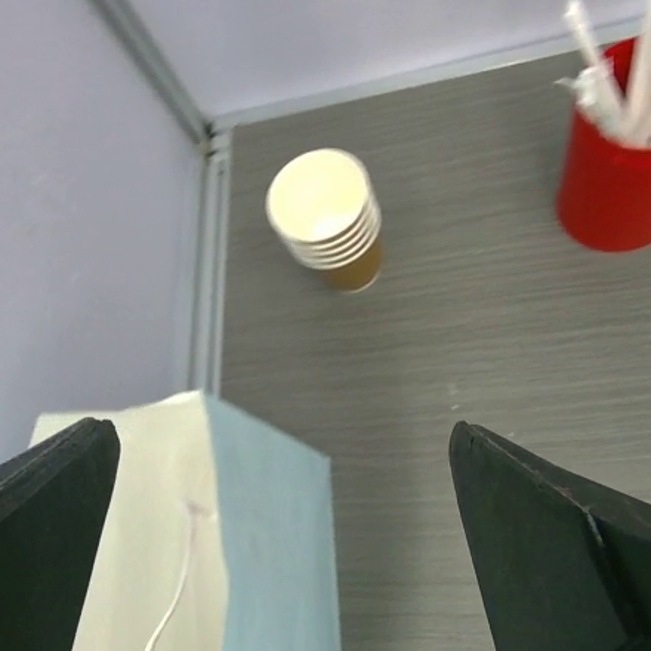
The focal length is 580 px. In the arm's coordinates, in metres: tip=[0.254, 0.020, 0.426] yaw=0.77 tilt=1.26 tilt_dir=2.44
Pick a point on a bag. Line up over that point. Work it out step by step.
Bag: at (230, 617)
Spot straight below the gripper: (433, 535)
Offset right in the picture: about -0.091 m
Offset up in the picture: about -0.055 m
Picture right, in the arm's axes = (cos(yaw), sin(yaw)) = (cos(0.77), sin(0.77)) = (0.718, 0.696)
Picture up, in the arm's axes = (-sin(yaw), cos(yaw)) = (-0.696, 0.718)
Move = offset right * picture right + offset up * picture up = -0.091 * (0.718, 0.696) + (-0.055) * (-0.696, 0.718) = (-0.027, -0.103) m
Target = tip + move = (0.254, 0.020) + (-0.027, -0.103) = (0.227, -0.083) m
Length of the move = sqrt((-0.027)^2 + (-0.103)^2) = 0.106 m
Lined up already (within 0.02 m)? 0.106 >= 0.02, so no
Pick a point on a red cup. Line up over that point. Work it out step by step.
Red cup: at (622, 196)
Spot straight below the gripper: (433, 535)
Offset right in the picture: about 0.183 m
Offset up in the picture: about 0.250 m
Picture right, in the arm's axes = (cos(yaw), sin(yaw)) = (cos(0.77), sin(0.77)) = (0.718, 0.696)
Picture up, in the arm's axes = (-sin(yaw), cos(yaw)) = (-0.696, 0.718)
Move = offset right * picture right + offset up * picture up = 0.183 * (0.718, 0.696) + 0.250 * (-0.696, 0.718) = (-0.043, 0.307) m
Target = tip + move = (0.254, 0.020) + (-0.043, 0.307) = (0.211, 0.327) m
Length of the move = sqrt((-0.043)^2 + 0.307^2) = 0.310 m
Lined up already (within 0.02 m)? 0.310 >= 0.02, so no
